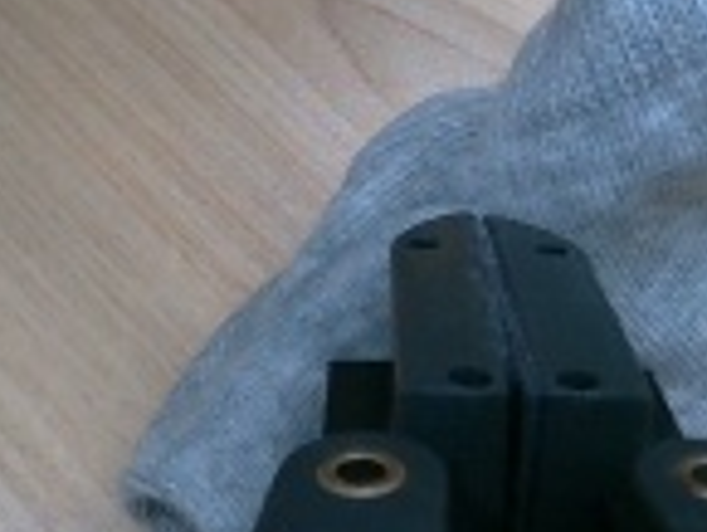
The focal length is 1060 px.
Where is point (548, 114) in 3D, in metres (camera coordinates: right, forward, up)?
(0.017, 0.094, 0.013)

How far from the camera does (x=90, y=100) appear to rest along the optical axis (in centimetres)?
15.8

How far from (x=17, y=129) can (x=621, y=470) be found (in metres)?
0.11

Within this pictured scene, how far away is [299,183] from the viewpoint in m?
0.15

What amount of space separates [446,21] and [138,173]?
52 mm

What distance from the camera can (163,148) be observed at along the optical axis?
15.3 cm

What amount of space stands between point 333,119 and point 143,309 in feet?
0.13

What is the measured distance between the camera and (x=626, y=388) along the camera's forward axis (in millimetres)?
70

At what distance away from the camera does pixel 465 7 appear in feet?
0.54

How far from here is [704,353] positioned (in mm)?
98

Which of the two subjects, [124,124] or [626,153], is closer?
[626,153]

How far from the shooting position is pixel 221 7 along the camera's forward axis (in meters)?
0.17

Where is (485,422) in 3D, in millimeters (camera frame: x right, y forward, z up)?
(9, 73, -11)

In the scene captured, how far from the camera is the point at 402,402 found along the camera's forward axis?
7.3cm

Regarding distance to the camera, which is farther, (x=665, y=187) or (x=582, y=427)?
(x=665, y=187)

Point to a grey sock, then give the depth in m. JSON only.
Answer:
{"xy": [626, 148], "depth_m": 0.092}

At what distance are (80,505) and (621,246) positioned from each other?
70mm

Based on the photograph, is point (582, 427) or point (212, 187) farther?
point (212, 187)
